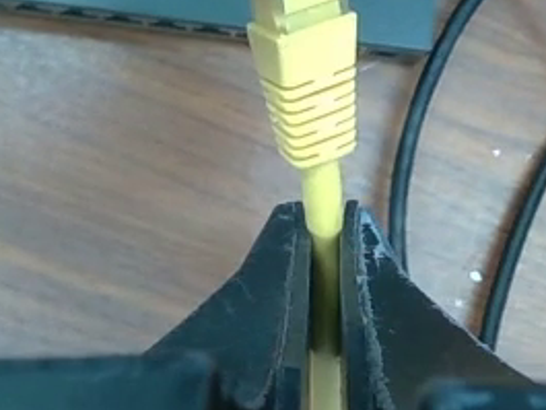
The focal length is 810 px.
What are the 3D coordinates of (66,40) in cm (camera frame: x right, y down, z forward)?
(-7.0, -5.7, 27.9)

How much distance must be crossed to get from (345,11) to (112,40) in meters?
0.179

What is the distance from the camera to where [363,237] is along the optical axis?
12.9 cm

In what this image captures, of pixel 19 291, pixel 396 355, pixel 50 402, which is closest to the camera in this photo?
pixel 50 402

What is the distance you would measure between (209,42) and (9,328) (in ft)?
0.380

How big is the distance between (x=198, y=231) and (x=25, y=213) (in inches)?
2.26

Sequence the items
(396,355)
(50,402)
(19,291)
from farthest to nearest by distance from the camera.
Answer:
(19,291), (396,355), (50,402)

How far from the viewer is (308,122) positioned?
0.395 ft

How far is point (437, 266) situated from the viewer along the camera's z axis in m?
0.284

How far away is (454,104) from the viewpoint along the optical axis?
28.5 centimetres

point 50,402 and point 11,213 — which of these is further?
point 11,213

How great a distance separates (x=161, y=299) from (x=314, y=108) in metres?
0.172

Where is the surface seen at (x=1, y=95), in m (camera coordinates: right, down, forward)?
(-0.091, -0.037, 0.278)

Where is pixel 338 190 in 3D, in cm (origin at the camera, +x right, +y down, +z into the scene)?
(1.1, -0.2, 13.1)

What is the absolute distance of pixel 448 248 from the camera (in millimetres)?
284

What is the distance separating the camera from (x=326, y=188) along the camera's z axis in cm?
12.8

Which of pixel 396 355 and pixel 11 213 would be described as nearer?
pixel 396 355

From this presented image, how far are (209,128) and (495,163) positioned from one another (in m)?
0.102

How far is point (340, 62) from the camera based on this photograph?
117 mm

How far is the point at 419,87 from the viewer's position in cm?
26.8

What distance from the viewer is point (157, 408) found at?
0.118ft

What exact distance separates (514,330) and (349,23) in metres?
0.198
